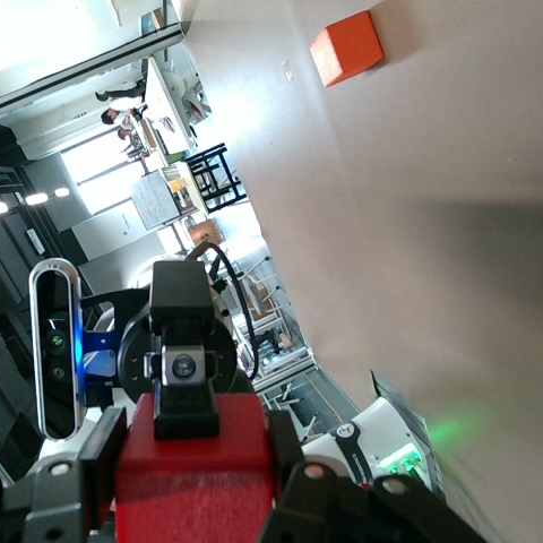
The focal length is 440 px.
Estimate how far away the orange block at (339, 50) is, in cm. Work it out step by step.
Real size ≈ 6.5 cm
Edge pixels: (314, 61), (377, 36)
Size in pixels = √((377 − 314)² + (61 − 36)²) = 68 px
Depth = focal length × real size ÷ size in pixels = 440 × 6.5 ÷ 68 = 42.1 cm
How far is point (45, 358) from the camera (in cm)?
28.9
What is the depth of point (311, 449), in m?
0.898
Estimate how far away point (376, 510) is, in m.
0.104
